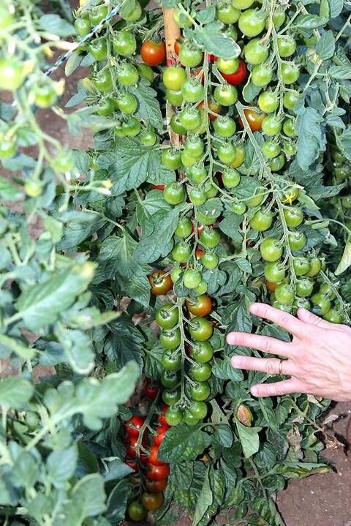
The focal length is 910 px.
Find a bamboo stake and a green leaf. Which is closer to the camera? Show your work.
Bamboo stake: pixel (170, 56), depth ≈ 121.7 cm
Green leaf: pixel (53, 295), depth ≈ 85.3 cm
Depths: 85.3 < 121.7
Closer to the camera: green leaf
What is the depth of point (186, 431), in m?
1.485
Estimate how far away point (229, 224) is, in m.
1.296
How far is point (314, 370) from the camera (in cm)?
132.6
